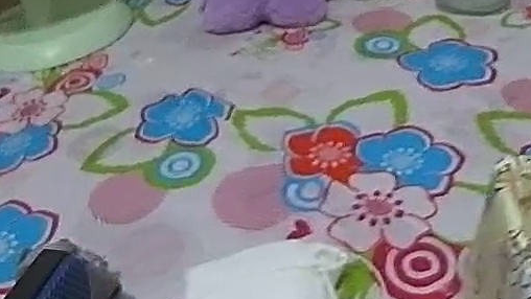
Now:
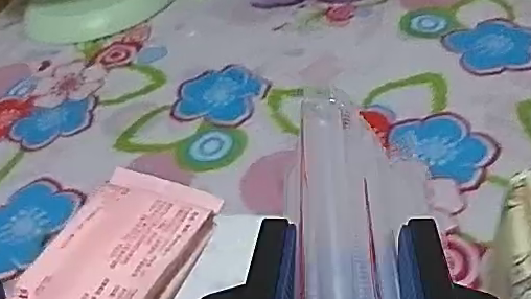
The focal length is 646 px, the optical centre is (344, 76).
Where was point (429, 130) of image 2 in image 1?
[393, 142]
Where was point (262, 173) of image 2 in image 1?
[233, 188]
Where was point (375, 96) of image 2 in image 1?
[338, 113]
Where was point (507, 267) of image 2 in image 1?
[501, 244]
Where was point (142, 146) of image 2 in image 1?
[110, 168]
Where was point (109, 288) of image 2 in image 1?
moved
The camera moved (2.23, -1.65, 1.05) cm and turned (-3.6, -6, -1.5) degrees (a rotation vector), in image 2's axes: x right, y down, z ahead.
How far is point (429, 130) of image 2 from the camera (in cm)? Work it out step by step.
Match in image 1: (393, 142)
Lens distortion: small
Corrected for the turn = (393, 142) rotated by (3.6, 6, 1.5) degrees = (460, 104)
Disparity in x = 460 - 429 = 31 px
Pixels from centre = 460 - 344 = 116 px
Depth = (focal length * move right - pixels from centre * move ahead) / disparity = (646 * 2.23 - 116 * 1.05) / 31 = (1440.58 - 121.8) / 31 = 1318.78 / 31 = 42.5 cm
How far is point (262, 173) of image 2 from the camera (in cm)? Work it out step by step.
Match in image 1: (233, 188)
Lens distortion: small
Corrected for the turn = (233, 188) rotated by (3.6, 6, 1.5) degrees = (300, 143)
Disparity in x = 300 - 262 = 38 px
Pixels from centre = 300 - 344 = -44 px
Depth = (focal length * move right - pixels from centre * move ahead) / disparity = (646 * 2.23 - (-44) * 1.05) / 38 = (1440.58 - (-46.2)) / 38 = 1486.78 / 38 = 39.1 cm
